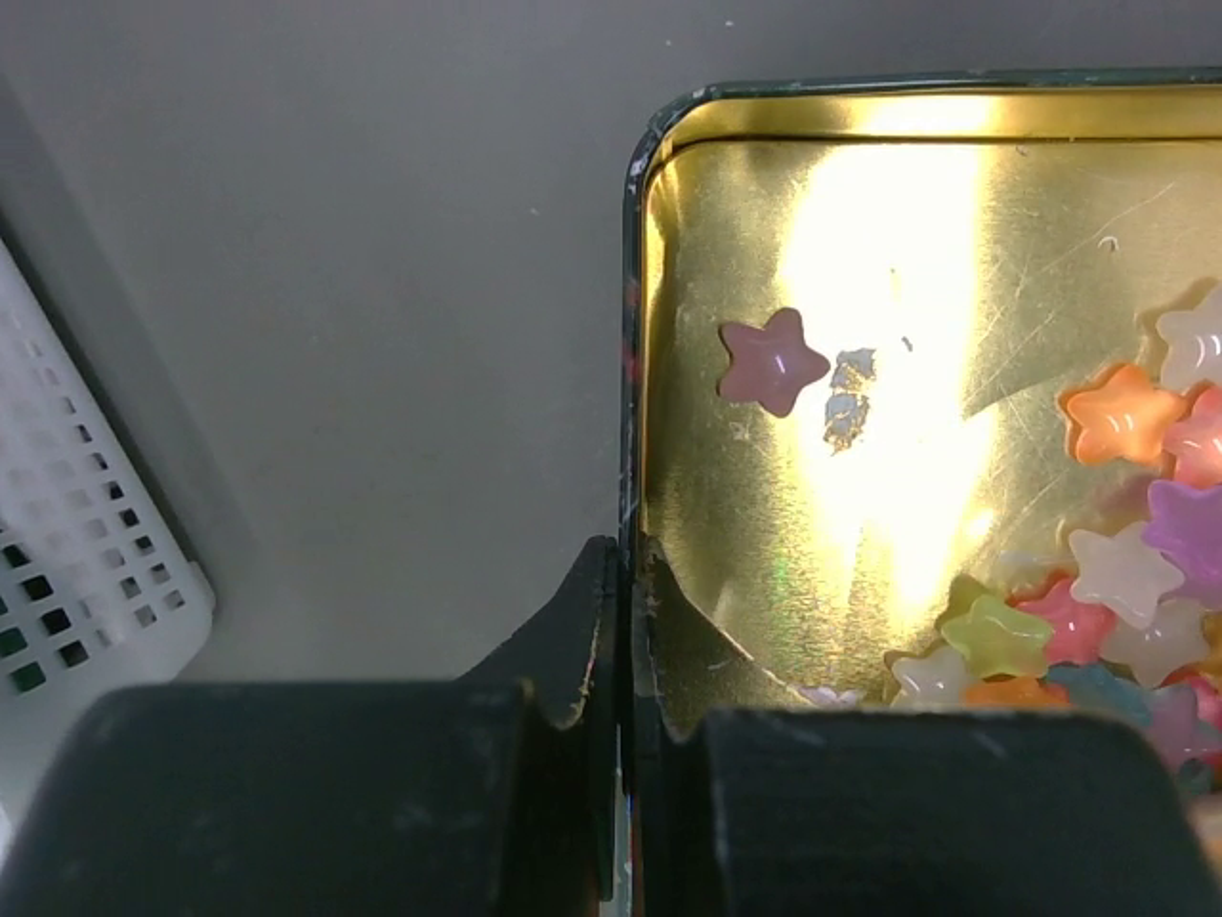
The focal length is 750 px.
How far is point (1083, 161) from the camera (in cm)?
14.5
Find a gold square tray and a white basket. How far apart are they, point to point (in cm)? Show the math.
Gold square tray: pixel (990, 237), depth: about 15.0 cm
White basket: pixel (107, 610), depth: about 22.5 cm
Gap across the image: about 24.8 cm
Depth gap = 22.5 - 15.0 = 7.5 cm
Total distance = sqrt(gap across the image^2 + depth gap^2) = sqrt(24.8^2 + 7.5^2) = 25.9 cm
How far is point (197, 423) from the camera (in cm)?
25.6
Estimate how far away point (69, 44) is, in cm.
23.2
